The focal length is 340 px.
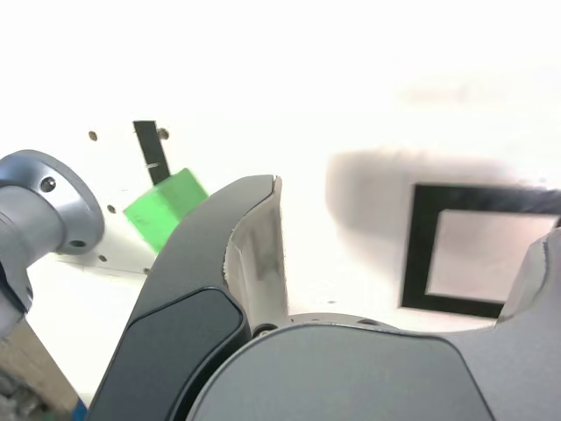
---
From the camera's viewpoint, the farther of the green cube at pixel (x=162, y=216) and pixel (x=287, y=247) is pixel (x=287, y=247).
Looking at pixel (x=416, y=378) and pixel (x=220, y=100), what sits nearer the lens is pixel (x=416, y=378).
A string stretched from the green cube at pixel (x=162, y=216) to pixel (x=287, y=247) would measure 9 centimeters.
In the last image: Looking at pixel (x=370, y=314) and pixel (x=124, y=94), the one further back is pixel (x=370, y=314).
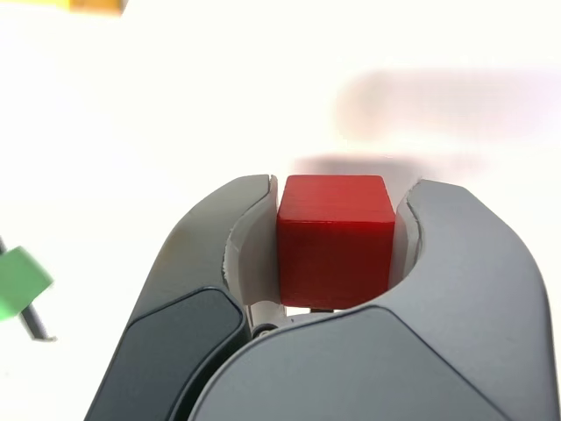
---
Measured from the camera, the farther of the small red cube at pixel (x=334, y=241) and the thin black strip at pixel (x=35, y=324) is the thin black strip.
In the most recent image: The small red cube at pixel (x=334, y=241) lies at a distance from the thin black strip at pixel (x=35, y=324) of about 33 centimeters.
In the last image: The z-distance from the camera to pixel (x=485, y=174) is 18 centimeters.
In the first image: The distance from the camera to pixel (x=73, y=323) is 43 centimeters.
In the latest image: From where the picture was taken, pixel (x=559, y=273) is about 21 centimeters away.
